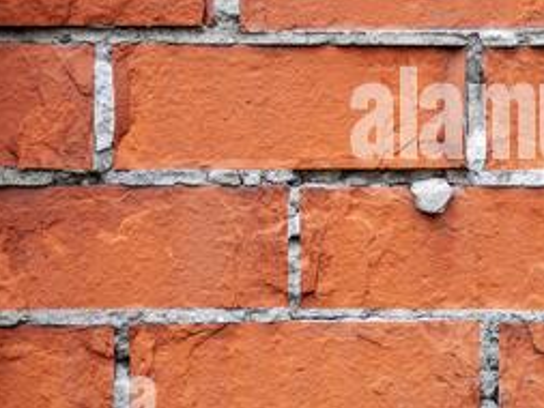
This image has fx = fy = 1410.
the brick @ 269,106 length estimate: 21.3cm
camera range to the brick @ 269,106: 89.5cm
